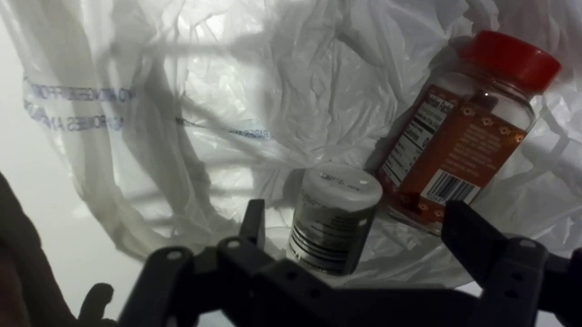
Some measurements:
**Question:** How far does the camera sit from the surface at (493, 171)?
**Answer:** Depth: 0.173 m.

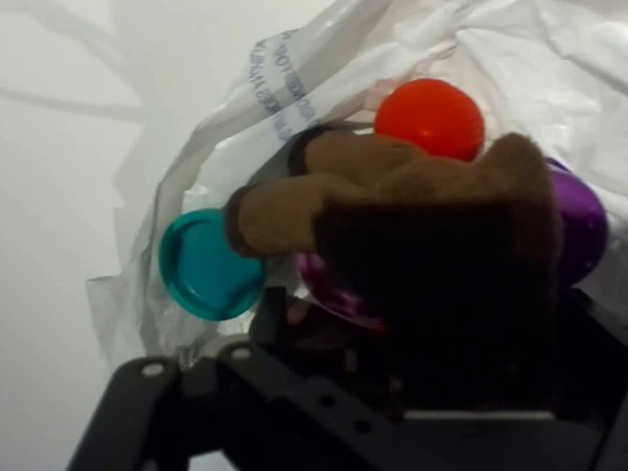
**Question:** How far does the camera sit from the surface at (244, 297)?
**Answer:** Depth: 0.226 m.

